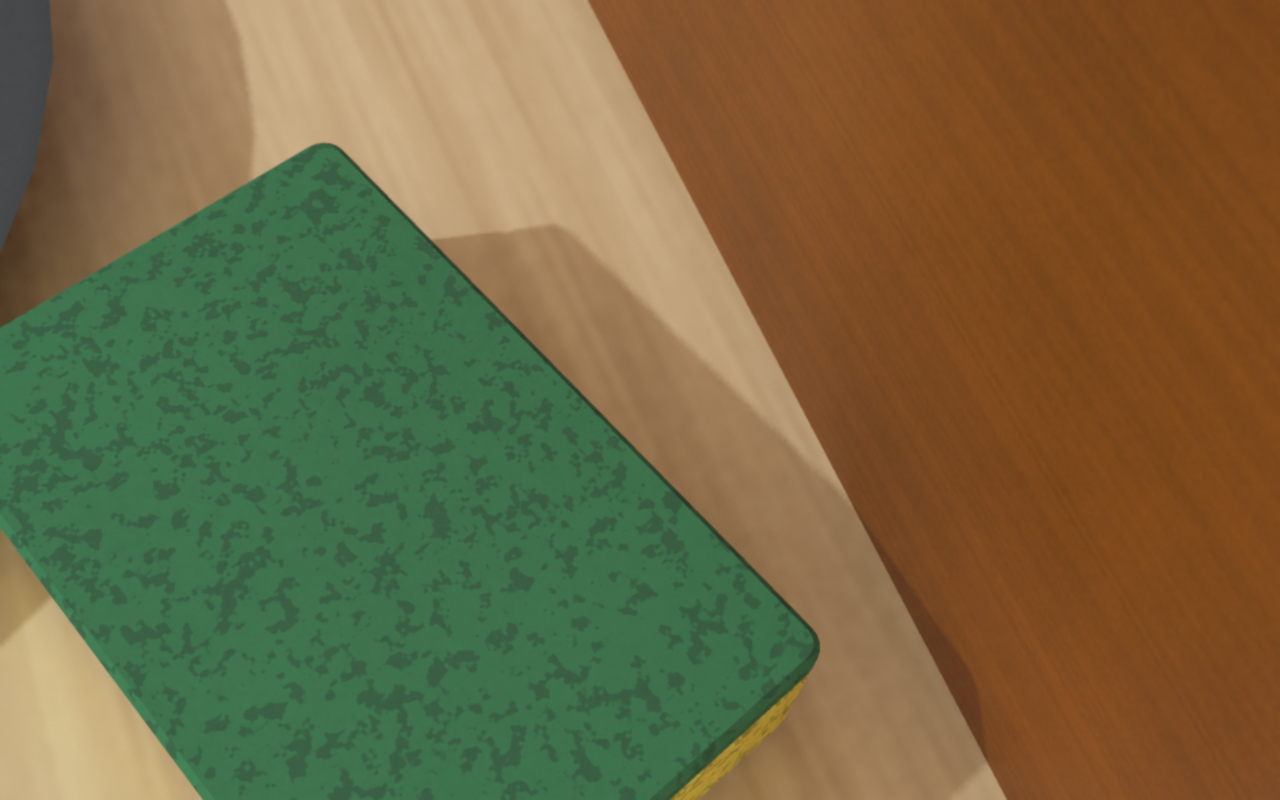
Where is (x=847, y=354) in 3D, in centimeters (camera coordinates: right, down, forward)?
(2.9, -0.6, 19.7)

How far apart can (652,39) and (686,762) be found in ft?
0.408

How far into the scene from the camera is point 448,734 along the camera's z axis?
16.2 cm

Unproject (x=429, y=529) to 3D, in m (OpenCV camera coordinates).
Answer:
(-0.026, 0.016, 0.175)

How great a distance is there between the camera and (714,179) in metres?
0.226

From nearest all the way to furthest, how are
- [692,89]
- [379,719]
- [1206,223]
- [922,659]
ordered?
[1206,223] → [379,719] → [922,659] → [692,89]

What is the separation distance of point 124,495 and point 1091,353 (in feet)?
0.380

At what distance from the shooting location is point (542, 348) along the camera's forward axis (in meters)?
0.222

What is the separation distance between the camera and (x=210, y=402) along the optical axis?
0.181 meters

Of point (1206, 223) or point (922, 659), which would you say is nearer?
point (1206, 223)

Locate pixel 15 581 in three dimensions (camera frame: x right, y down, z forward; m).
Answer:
(-0.088, 0.026, 0.197)

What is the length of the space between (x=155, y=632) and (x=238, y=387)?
0.112 feet

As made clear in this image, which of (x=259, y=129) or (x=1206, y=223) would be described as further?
(x=259, y=129)

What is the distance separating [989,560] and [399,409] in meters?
0.078

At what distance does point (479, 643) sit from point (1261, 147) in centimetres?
10.2

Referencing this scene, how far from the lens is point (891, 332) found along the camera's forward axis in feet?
0.595

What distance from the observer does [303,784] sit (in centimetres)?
15.8

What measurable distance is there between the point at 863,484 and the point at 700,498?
0.024m

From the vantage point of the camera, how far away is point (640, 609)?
6.76 inches

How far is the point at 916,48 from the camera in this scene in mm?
154

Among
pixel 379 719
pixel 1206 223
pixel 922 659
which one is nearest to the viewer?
pixel 1206 223

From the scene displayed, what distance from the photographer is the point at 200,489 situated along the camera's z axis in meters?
0.175
